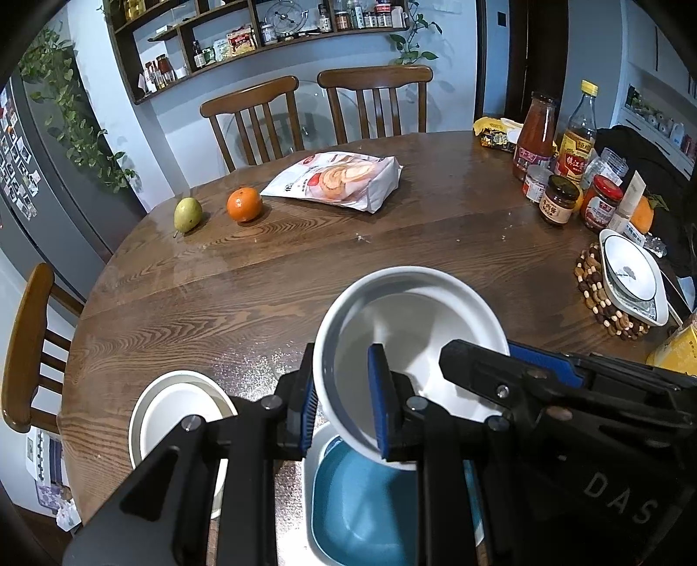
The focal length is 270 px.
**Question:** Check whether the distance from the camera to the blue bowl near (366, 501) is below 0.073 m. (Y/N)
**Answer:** N

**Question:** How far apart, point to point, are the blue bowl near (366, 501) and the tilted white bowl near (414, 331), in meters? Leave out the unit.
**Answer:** 0.154

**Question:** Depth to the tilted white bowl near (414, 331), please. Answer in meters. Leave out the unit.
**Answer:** 0.132

